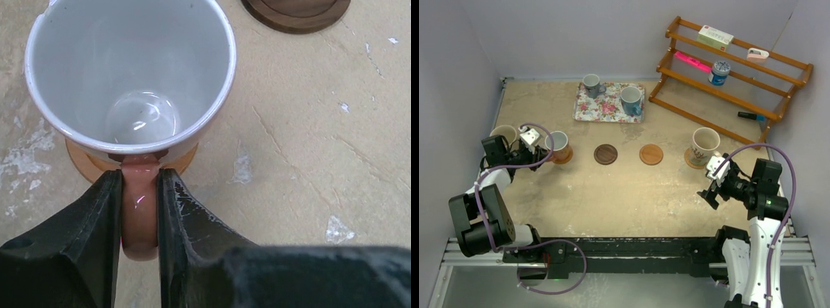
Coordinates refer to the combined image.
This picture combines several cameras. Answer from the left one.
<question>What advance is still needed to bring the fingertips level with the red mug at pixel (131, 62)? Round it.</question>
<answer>6 centimetres</answer>
